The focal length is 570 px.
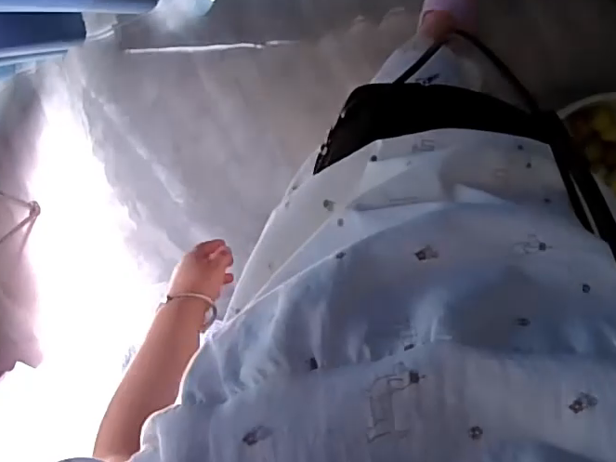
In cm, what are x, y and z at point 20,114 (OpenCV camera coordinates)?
(-89.0, -36.6, 156.3)

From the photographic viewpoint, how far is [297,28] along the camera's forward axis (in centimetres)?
131.7

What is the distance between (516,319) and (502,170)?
0.14 metres

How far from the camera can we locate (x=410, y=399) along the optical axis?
0.20 metres

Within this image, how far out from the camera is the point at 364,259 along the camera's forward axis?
0.26 metres

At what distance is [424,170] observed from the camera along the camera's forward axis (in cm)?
33.3

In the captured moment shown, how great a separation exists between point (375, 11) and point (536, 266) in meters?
1.14

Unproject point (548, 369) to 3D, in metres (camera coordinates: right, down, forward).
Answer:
(0.091, 0.053, 0.200)

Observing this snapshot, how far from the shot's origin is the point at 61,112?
60.33 inches

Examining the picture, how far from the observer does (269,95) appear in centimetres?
138.7

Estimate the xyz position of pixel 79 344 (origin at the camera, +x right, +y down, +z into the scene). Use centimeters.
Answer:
(-74.0, 33.1, 169.6)

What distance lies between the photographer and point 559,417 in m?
0.19

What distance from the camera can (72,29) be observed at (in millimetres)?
1247

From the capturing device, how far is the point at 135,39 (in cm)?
143.3
